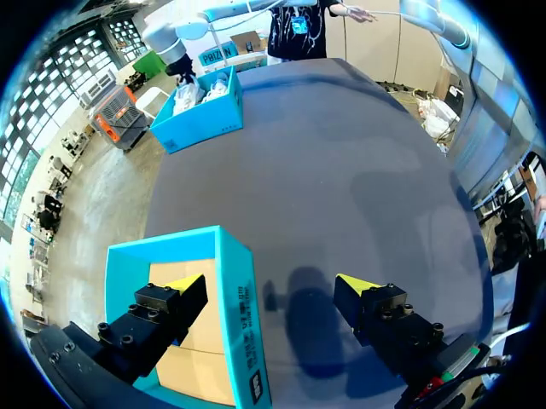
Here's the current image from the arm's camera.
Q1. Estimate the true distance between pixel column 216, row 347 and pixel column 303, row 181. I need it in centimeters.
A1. 41.3

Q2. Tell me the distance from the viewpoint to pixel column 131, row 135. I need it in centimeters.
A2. 229.3

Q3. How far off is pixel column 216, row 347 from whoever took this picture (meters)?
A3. 0.273

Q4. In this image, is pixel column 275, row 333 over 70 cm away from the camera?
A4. No.

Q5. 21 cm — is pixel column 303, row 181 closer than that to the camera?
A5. No.

